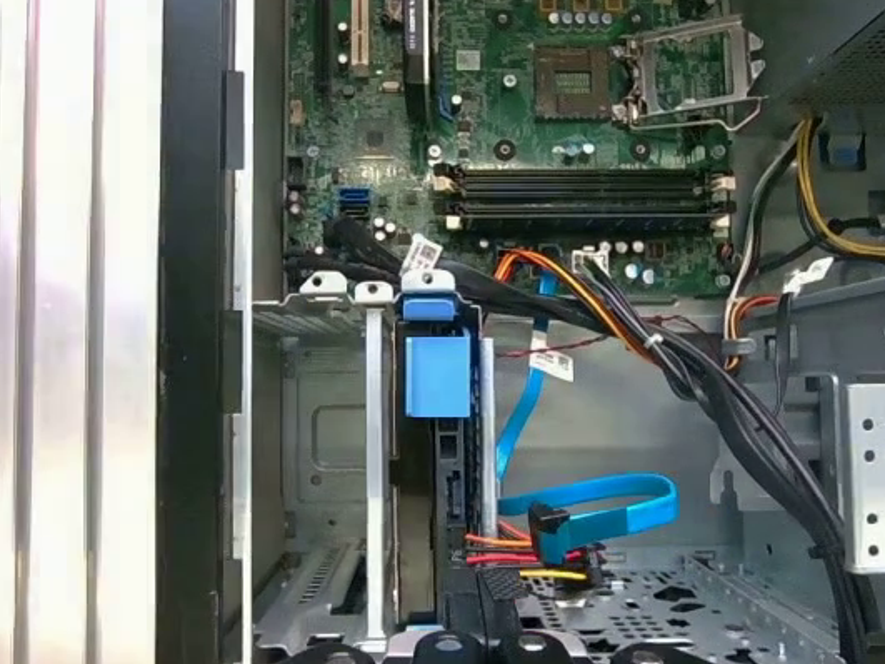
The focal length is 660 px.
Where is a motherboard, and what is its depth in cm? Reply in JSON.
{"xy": [540, 87], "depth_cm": 36.4}
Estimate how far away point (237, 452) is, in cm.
20.2
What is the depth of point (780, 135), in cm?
37.1
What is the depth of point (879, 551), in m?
0.209
